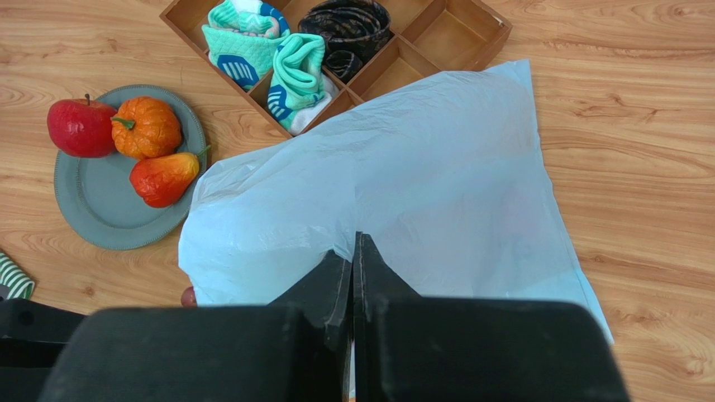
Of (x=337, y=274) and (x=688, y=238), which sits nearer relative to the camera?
(x=337, y=274)

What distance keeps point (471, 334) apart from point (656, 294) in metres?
0.467

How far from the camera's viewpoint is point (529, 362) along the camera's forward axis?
0.031 meters

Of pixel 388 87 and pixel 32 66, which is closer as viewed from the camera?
pixel 388 87

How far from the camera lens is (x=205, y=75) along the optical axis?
492mm

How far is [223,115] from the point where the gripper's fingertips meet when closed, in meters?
0.394

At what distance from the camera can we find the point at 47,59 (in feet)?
1.763

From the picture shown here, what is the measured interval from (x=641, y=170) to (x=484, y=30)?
0.236m

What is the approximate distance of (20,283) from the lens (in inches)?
18.88

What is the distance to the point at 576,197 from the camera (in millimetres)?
398

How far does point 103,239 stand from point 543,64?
0.588m

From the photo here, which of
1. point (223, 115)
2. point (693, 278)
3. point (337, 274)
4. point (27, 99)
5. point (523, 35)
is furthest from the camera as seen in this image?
point (27, 99)

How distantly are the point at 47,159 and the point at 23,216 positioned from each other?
0.086m

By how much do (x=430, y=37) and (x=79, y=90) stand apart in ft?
1.656

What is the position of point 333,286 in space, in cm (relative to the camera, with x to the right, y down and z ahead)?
(-0.5, 2.2, 9.1)

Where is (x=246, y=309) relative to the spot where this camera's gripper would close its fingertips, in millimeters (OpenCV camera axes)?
(-9, -7, -116)

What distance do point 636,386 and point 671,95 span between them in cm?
31.6

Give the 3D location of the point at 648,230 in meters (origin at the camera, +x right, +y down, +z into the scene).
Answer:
(0.318, 0.033, 0.382)

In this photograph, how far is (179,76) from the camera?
49.8 centimetres

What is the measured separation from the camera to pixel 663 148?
391 mm

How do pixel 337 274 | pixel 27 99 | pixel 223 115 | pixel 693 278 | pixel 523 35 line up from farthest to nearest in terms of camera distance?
pixel 27 99, pixel 223 115, pixel 523 35, pixel 693 278, pixel 337 274

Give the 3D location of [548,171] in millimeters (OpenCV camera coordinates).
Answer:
(222, -33, 408)

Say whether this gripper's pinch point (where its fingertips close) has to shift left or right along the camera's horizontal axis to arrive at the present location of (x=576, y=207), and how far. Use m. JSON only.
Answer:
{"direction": "right", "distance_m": 0.249}

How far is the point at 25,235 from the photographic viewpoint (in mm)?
499

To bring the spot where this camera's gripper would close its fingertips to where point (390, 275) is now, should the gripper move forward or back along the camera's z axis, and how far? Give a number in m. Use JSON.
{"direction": "back", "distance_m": 0.051}

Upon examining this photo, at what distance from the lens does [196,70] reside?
0.495 meters

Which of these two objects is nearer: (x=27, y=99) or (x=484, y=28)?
(x=484, y=28)
